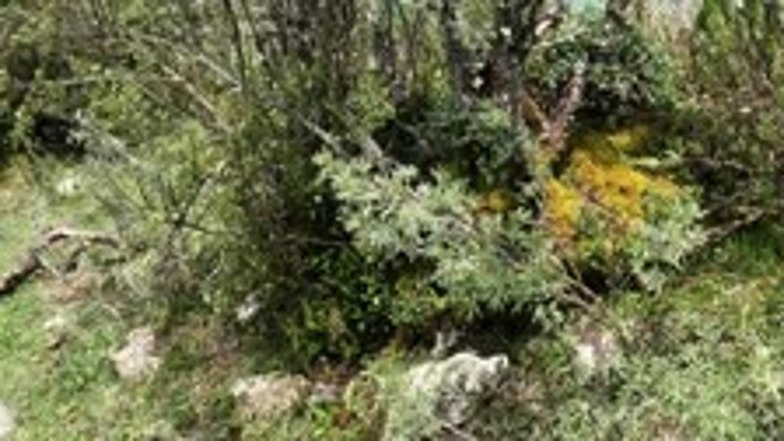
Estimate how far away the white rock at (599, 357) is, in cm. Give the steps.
Edges: (596, 330), (596, 377)
Actual size ~ 27.8 cm
Size in the image = 377 - 330 = 47 px
Focal length ~ 1150 px
Depth = focal length * actual size / size in the image = 1150 * 27.8 / 47 = 680.2 cm
